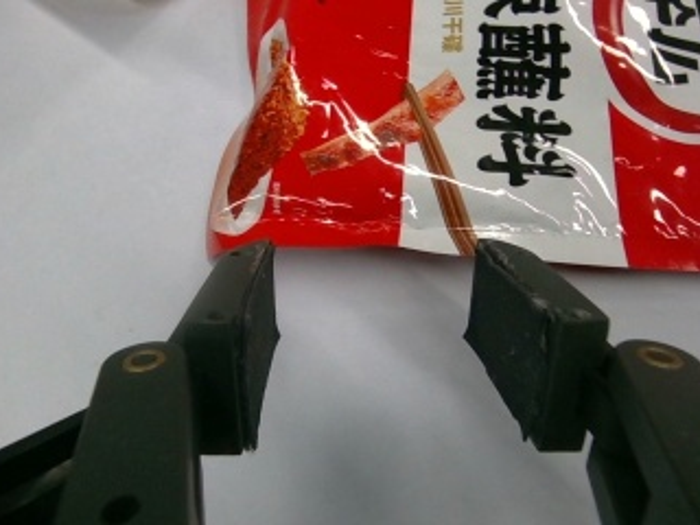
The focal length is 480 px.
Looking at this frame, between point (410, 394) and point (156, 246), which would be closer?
point (410, 394)

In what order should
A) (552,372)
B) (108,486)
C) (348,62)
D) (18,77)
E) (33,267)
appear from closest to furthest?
(108,486) < (552,372) < (348,62) < (33,267) < (18,77)

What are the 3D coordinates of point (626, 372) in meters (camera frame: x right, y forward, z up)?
(0.037, 0.064, -0.015)

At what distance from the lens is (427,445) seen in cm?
11.8

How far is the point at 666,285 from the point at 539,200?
0.122ft

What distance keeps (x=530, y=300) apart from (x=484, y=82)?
89 mm

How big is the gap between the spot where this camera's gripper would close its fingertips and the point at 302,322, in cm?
3.4

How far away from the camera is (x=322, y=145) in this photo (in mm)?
139

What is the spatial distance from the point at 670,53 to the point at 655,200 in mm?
48

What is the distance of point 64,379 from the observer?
0.488ft

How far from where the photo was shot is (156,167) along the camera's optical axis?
169mm

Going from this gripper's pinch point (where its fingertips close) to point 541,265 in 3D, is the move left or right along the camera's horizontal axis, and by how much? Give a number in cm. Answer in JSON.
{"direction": "right", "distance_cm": 2.7}

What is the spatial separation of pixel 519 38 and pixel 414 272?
0.261 ft

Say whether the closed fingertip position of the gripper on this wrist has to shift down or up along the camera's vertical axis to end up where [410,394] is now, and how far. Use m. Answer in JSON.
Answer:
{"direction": "down", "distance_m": 0.028}

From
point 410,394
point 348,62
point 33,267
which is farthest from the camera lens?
point 33,267

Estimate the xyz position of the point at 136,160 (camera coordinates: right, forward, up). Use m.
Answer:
(-0.078, 0.172, 0.037)

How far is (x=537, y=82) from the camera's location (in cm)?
14.0

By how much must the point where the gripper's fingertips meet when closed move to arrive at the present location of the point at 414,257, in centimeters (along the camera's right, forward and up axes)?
(1.0, 2.3, 0.8)

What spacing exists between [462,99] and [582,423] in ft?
0.322

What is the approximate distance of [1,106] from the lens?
0.201 m

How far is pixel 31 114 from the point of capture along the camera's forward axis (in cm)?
19.4

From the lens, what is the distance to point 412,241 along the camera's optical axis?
13.0 cm

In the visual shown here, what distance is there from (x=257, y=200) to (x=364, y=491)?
0.084m

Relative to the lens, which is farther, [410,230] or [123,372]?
[410,230]

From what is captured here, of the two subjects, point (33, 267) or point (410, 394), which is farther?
point (33, 267)

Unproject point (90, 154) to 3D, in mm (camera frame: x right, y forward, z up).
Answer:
(-98, 179, 41)

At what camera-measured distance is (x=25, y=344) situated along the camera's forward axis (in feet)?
0.514
